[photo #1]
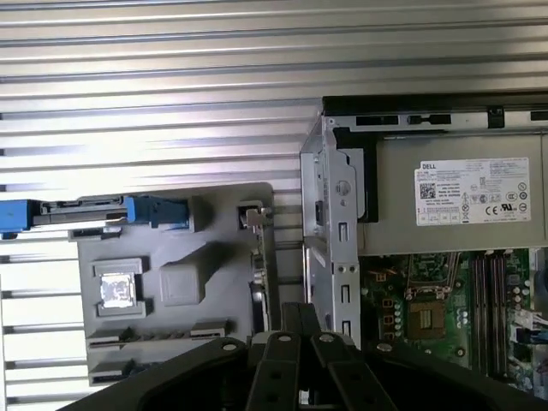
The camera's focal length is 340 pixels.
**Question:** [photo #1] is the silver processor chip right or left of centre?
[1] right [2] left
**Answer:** 2

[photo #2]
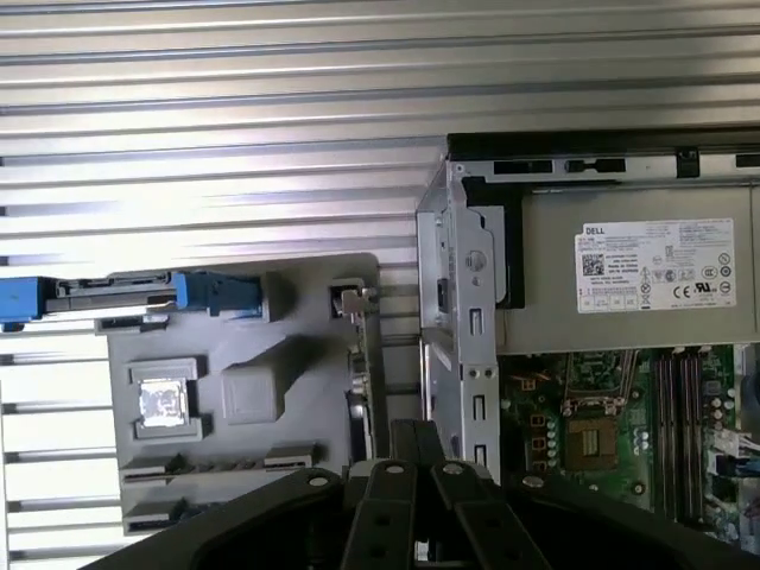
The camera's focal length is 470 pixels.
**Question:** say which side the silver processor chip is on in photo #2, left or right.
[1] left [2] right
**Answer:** 1

